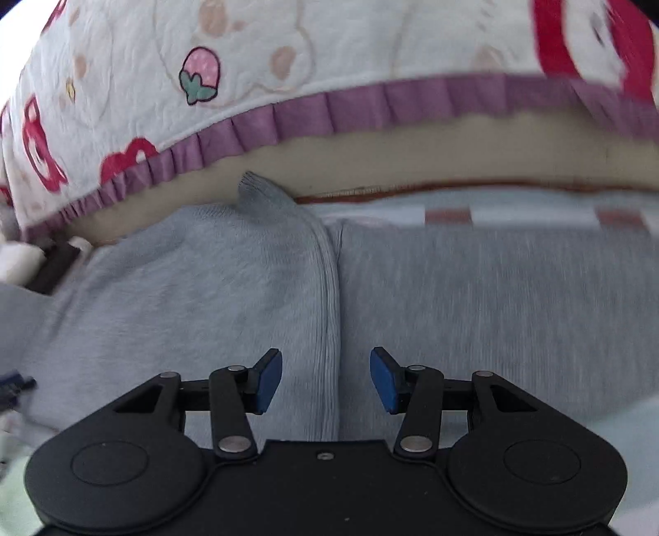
> does the camera sit more than 200 millimeters from the checked sheet at column 494, row 215
Yes
> In this photo, does the spot at column 247, row 394 lie less than 140 millimeters from the point the shot was taken from?
Yes
> Give the depth of the purple ruffle at column 371, row 107 relative to the camera. Measure in millimeters. Digits only.
258
> depth of the white quilt at column 288, row 54
Measure in millimeters. Digits only.
233
